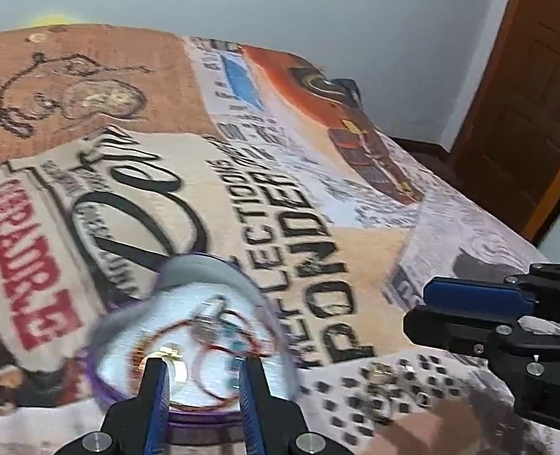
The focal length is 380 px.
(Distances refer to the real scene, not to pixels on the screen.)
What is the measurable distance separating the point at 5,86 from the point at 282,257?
473mm

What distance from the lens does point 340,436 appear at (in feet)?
0.62

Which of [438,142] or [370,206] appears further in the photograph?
[438,142]

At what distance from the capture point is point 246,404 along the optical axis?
0.09 meters

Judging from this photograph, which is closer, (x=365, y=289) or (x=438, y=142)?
(x=365, y=289)

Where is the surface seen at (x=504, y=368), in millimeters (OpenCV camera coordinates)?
(87, 48, 119)

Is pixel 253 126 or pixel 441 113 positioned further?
pixel 441 113

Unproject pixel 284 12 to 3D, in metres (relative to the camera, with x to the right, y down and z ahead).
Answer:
(0.058, -0.866, 1.378)

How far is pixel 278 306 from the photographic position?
0.793 feet

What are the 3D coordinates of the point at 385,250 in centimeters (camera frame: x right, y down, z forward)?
(8.8, 1.8, 31.0)

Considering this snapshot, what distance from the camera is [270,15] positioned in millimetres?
1365

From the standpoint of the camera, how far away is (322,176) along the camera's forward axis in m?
0.43

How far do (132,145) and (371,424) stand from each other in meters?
0.31

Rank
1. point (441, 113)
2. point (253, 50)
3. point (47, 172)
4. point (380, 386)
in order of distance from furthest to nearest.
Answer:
1. point (441, 113)
2. point (253, 50)
3. point (47, 172)
4. point (380, 386)

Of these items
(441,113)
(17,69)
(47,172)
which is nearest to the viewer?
(47,172)

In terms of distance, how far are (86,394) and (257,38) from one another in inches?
59.47

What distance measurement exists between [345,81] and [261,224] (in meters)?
1.52

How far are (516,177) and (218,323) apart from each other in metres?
2.04

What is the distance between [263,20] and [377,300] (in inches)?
55.35

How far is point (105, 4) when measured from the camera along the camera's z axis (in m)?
1.08

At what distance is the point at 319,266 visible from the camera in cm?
27.1

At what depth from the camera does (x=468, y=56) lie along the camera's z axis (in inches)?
74.02

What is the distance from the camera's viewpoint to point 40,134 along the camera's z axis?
0.40 meters
